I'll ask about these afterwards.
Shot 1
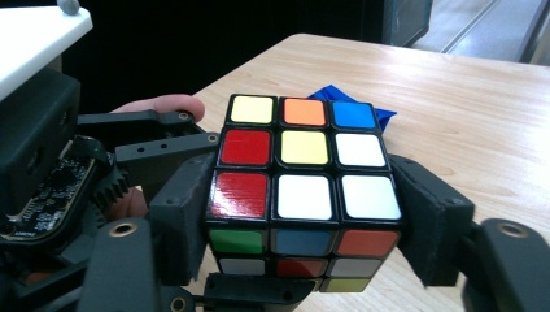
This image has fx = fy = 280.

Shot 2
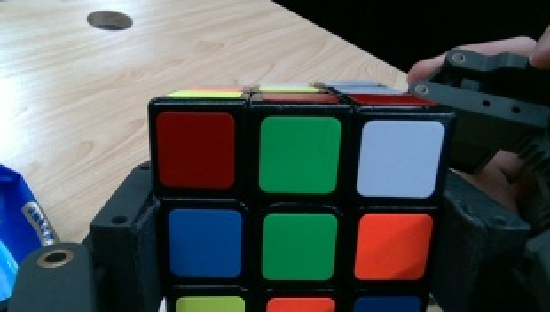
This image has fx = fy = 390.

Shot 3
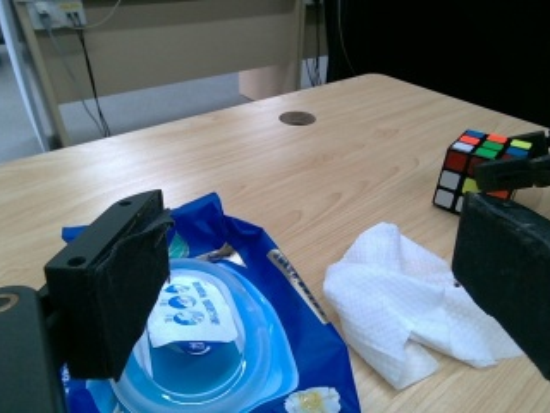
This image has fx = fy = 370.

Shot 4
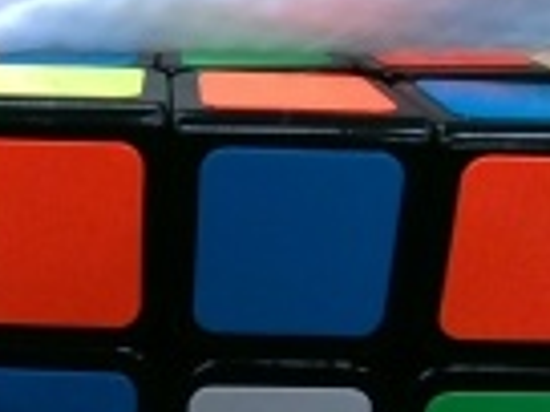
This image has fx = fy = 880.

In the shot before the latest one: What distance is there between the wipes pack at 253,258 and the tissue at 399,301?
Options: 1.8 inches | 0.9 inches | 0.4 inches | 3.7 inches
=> 3.7 inches
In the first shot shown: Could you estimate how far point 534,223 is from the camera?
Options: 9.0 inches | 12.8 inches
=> 9.0 inches
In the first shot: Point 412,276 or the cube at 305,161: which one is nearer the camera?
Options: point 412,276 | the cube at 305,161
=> the cube at 305,161
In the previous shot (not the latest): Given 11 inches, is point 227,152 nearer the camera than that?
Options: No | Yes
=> No
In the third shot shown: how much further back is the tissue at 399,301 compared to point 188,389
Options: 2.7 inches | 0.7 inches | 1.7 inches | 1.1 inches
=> 2.7 inches
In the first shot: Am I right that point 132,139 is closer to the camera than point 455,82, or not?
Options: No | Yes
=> Yes
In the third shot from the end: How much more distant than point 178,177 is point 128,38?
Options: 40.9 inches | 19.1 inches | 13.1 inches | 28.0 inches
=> 13.1 inches
